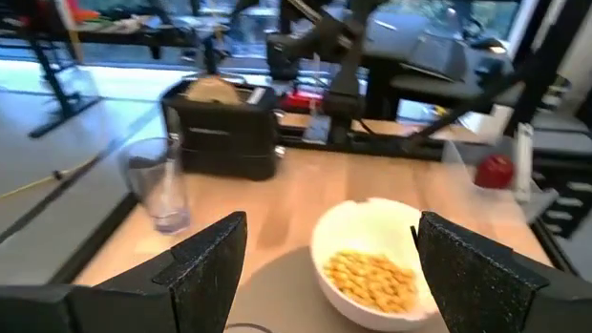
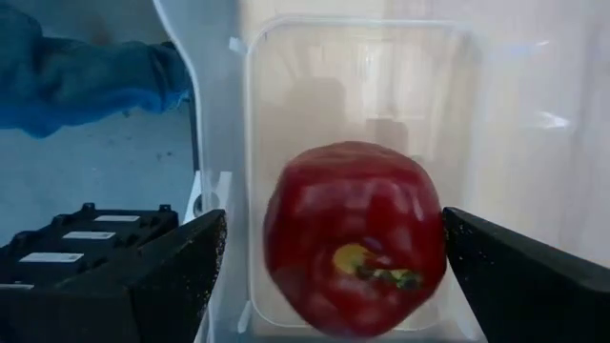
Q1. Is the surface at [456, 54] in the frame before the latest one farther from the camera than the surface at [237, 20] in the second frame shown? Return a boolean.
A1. True

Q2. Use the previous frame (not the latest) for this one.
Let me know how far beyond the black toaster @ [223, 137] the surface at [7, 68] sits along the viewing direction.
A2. Approx. 3.01 metres

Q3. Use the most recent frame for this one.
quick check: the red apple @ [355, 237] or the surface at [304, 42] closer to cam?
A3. The red apple @ [355, 237]

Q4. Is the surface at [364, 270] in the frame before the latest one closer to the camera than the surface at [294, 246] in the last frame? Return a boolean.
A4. False

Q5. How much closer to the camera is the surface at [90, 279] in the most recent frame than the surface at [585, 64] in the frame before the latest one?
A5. 2.71 metres

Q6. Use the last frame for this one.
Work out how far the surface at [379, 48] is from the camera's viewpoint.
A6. Approx. 0.16 metres

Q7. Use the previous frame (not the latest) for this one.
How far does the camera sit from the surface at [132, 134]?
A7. Approx. 2.52 metres

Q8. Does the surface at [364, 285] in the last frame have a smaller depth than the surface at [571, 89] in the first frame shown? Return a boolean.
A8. True

